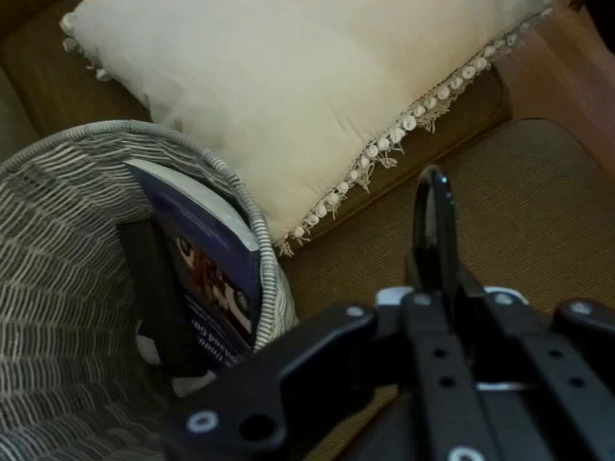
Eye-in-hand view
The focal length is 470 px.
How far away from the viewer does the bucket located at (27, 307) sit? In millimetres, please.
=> Its depth is about 451mm.
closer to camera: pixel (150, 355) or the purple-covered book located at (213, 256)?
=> The purple-covered book located at (213, 256), by the look of it.
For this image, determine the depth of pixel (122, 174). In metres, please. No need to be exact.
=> Somewhere near 0.43m.
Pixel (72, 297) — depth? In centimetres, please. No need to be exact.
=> It's about 49cm away.
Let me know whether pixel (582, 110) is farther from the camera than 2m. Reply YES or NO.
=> NO.
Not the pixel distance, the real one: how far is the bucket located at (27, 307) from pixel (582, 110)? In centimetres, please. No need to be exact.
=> About 116cm.
